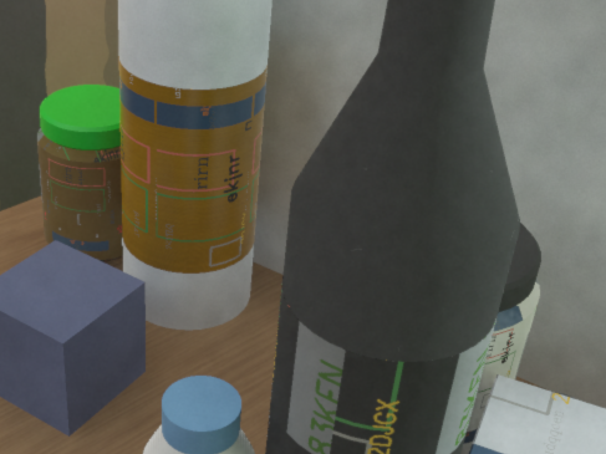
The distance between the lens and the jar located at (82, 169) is 55.0 cm.
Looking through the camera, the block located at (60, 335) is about 44.3 cm away.
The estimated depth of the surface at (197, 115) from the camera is 47.4 cm.
